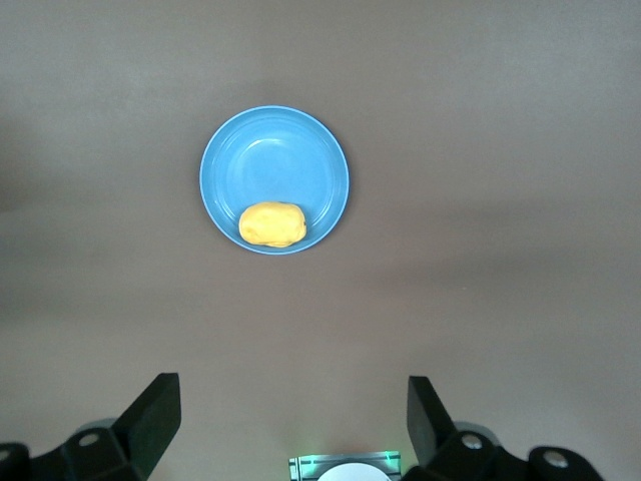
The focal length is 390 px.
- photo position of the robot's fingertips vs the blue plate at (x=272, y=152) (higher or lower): Lower.
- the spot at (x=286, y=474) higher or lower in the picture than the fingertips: Lower.
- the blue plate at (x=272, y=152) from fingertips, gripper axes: Left by 5 cm / up by 14 cm / forward by 38 cm.
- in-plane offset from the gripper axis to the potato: Left by 5 cm / up by 4 cm.
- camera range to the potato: 50 cm.
